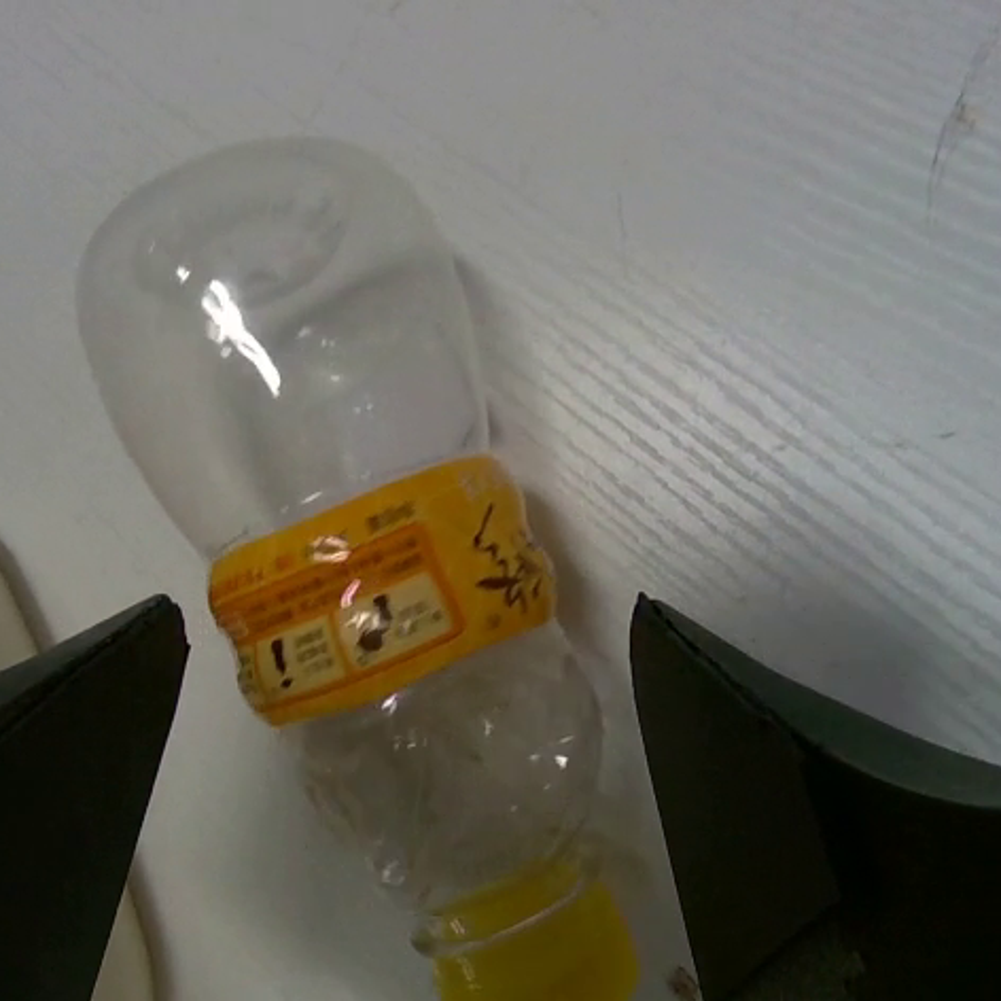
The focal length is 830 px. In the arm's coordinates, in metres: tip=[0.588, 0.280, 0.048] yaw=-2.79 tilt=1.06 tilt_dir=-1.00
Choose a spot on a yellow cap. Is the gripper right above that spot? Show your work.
Yellow cap: at (537, 944)
Where the gripper would land: (406, 614)
Gap right in the image ≈ 0.025 m
Gap up in the image ≈ -0.051 m
Image right, in the arm's axes = (cos(yaw), sin(yaw)) = (cos(-2.79), sin(-2.79)) = (-0.939, -0.344)
Image up, in the arm's axes = (-sin(yaw), cos(yaw)) = (0.344, -0.939)
Move = gap right × image right + gap up × image up = 0.025 × (-0.939, -0.344) + (-0.051) × (0.344, -0.939) = (-0.041, 0.039) m
Goal = tip + move = (0.588, 0.280) + (-0.041, 0.039) = (0.547, 0.319) m
Distance to move = √((-0.041)² + 0.039²) = 0.057 m
Lined up (within 0.02 m)? 0.057 ≥ 0.02, so no
